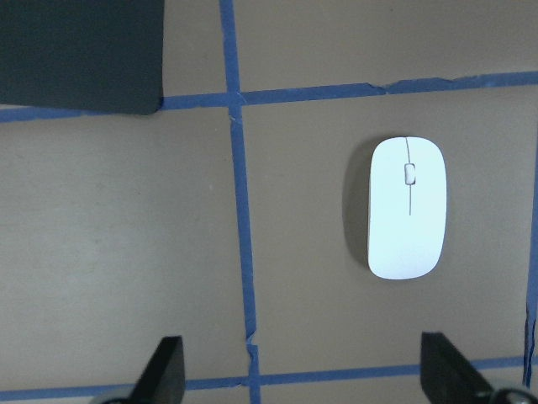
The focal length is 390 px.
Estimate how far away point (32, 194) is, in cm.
31.1
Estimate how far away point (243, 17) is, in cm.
28.7
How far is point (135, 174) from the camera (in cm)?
30.8
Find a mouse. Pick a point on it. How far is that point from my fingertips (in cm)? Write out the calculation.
Where the fingertips would meet: pixel (299, 342), depth ≈ 16.0 cm
Mouse: pixel (408, 170), depth ≈ 28.8 cm
Ahead = object depth - fingertip depth = 28.8 - 16.0 = 12.8 cm
Right of the fingertips ≈ 8.9 cm
Down from the fingertips ≈ -8.1 cm
Total distance = sqrt(ahead^2 + right^2 + down^2) = sqrt(12.8^2 + 8.9^2 + (-8.1)^2) = 17.6 cm
